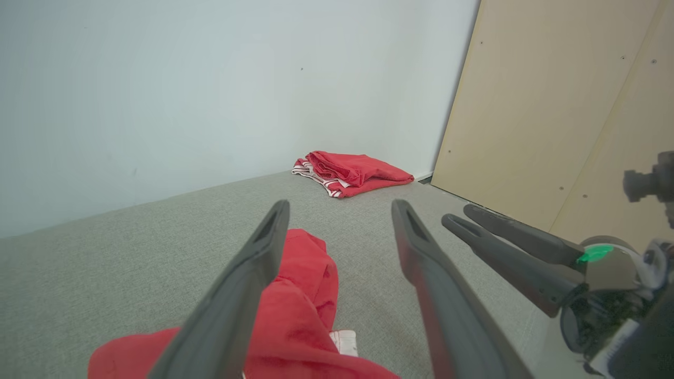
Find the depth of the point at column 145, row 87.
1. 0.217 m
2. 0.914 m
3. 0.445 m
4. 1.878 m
3

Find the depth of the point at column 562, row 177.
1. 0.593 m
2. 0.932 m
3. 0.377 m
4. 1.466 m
2

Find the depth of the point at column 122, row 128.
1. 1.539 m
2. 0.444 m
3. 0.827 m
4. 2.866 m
2

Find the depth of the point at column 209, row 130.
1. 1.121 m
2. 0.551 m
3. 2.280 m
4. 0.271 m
2

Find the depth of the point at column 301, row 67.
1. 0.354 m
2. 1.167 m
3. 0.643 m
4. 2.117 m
3

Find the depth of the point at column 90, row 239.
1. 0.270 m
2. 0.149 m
1

